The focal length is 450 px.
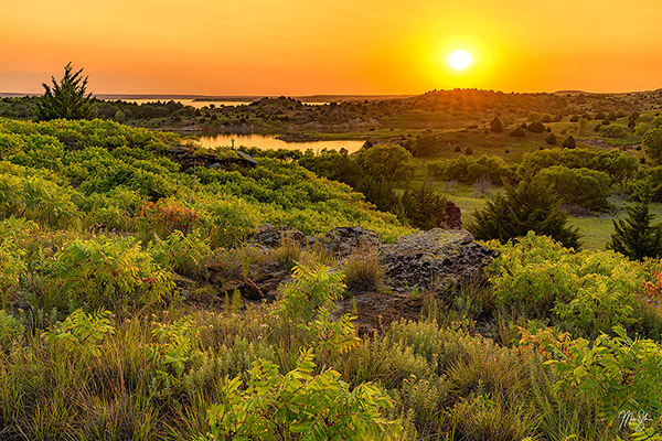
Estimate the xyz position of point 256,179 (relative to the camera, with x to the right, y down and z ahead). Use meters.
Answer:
(-2.77, -1.54, 16.66)

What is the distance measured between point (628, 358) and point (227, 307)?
3.82 m

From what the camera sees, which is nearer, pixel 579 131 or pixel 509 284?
pixel 509 284

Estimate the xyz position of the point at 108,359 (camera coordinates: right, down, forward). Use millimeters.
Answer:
(-1614, 1013, 3248)

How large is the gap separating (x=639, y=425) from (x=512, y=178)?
4028 centimetres

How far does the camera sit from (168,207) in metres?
8.38

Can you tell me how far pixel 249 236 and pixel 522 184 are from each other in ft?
33.7

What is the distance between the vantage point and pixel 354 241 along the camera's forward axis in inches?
359

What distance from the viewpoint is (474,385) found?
3455 mm

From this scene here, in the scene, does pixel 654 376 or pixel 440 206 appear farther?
pixel 440 206

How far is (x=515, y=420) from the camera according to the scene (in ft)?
9.37

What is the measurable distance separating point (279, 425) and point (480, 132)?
70.8 metres

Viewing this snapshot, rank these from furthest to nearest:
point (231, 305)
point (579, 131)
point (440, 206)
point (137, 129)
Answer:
point (579, 131) → point (440, 206) → point (137, 129) → point (231, 305)

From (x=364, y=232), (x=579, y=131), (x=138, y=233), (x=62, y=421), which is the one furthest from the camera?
(x=579, y=131)

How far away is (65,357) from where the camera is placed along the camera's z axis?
3.18 metres

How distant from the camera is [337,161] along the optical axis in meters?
28.5

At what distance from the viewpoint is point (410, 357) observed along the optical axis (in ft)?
11.5

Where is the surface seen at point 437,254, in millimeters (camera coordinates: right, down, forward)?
(1673, 529, 7027)

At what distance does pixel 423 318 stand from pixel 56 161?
1156cm

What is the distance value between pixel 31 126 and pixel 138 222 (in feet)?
28.3

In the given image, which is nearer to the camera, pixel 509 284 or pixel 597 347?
pixel 597 347

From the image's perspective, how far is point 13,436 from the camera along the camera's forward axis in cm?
266

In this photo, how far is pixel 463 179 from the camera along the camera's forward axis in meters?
43.1
